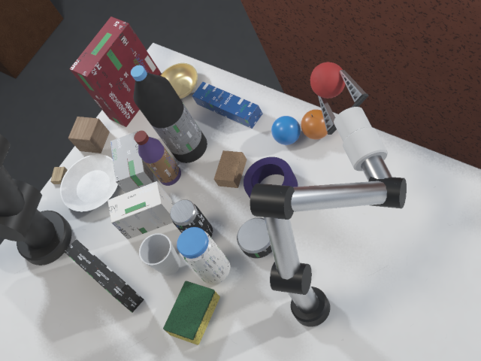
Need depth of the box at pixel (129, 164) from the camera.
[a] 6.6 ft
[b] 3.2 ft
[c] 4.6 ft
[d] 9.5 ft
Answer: [a] 6.6 ft
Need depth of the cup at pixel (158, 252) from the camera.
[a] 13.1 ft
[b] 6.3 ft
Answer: [b] 6.3 ft
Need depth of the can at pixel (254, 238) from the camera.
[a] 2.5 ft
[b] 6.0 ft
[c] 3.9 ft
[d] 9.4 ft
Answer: [b] 6.0 ft
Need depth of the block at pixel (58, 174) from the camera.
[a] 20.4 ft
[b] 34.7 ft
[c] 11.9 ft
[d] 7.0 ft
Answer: [d] 7.0 ft
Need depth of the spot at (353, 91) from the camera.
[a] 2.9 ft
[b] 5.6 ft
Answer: [b] 5.6 ft
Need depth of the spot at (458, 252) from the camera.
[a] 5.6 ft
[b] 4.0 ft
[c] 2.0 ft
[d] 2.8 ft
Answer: [a] 5.6 ft
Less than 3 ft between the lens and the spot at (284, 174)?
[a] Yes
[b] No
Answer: [b] No
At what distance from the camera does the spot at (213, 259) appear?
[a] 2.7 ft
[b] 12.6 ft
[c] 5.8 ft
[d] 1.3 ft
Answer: [c] 5.8 ft
